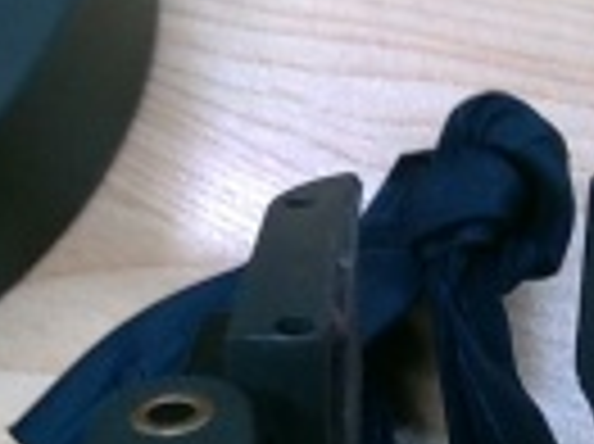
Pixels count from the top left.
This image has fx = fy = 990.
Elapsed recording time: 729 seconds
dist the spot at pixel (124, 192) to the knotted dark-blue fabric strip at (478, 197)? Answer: Roughly 79 millimeters
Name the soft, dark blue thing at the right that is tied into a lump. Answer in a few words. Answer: A knotted piece of cloth
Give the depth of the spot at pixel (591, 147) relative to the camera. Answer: Roughly 158 millimeters
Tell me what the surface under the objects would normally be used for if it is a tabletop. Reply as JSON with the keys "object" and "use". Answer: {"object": "tabletop", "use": "holding things up at a convenient height for working or eating"}
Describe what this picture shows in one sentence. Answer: A blurry close-up shows a knotted dark blue cloth on a pale wood-grain surface, with a dark block with two holes and other dark parts in front of it and a dark curved object at the upper left.
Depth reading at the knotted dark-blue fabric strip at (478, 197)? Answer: Roughly 102 millimeters
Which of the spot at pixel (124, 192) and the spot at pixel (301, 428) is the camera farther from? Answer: The spot at pixel (124, 192)
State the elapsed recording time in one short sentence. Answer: The elapsed recording time is 729 seconds.
